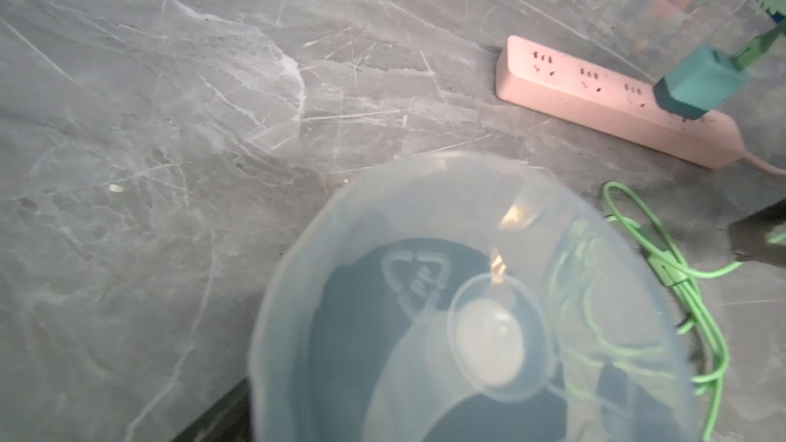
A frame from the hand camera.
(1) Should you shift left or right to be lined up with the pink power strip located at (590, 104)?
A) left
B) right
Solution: B) right
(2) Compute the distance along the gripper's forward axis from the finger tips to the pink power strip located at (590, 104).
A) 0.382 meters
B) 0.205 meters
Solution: B) 0.205 meters
